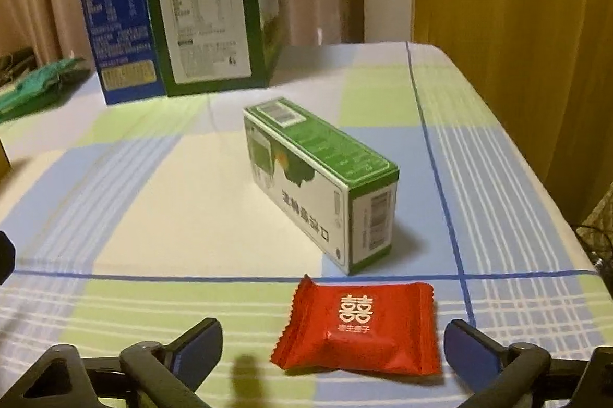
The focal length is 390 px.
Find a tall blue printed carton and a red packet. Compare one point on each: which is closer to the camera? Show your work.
Tall blue printed carton: pixel (126, 71), depth ≈ 39.8 cm
Red packet: pixel (381, 327), depth ≈ 16.2 cm
Comparison: 16.2 < 39.8
Closer: red packet
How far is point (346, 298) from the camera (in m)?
0.171
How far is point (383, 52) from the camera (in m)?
0.509
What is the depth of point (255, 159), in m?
0.256
